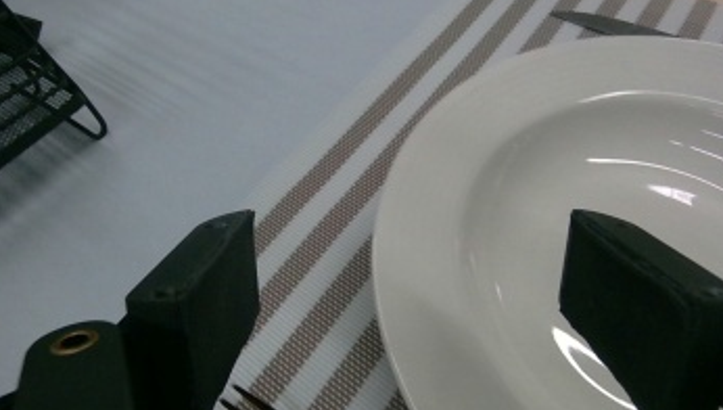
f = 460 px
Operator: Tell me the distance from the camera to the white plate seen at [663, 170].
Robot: 19.3 cm
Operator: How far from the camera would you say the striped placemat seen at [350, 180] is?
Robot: 21.4 cm
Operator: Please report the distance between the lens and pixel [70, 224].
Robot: 21.7 cm
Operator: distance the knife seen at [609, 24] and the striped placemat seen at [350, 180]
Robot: 18.1 cm
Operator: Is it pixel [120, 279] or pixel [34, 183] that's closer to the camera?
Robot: pixel [120, 279]
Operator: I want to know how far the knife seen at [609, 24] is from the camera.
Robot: 25.8 cm
